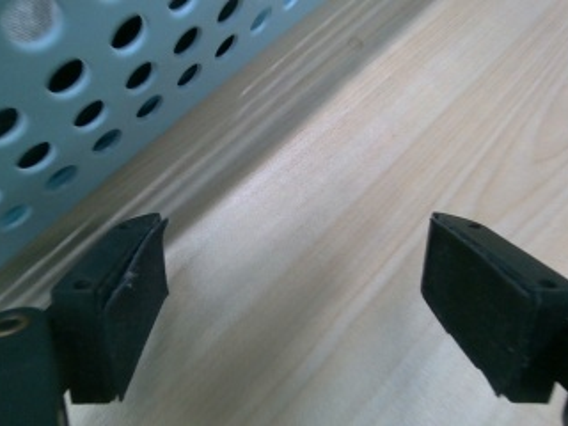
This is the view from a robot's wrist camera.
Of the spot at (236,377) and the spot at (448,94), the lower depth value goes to the spot at (236,377).
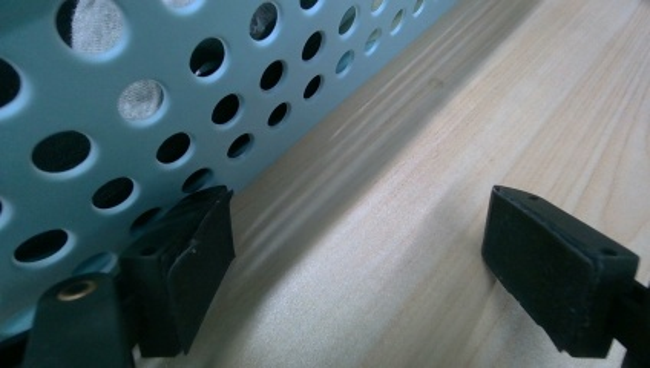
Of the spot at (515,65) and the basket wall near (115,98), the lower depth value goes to the basket wall near (115,98).
